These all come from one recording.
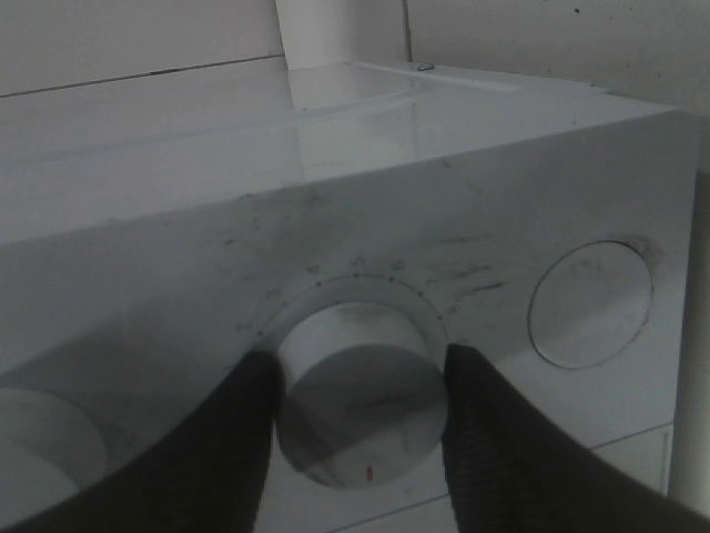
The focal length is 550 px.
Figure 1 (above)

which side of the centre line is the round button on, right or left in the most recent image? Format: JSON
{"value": "right"}
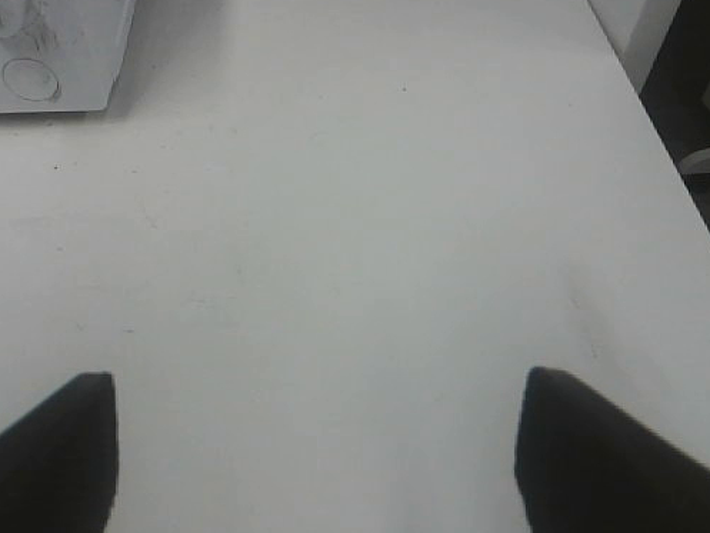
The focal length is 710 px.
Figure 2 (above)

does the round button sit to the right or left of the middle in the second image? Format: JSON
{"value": "left"}
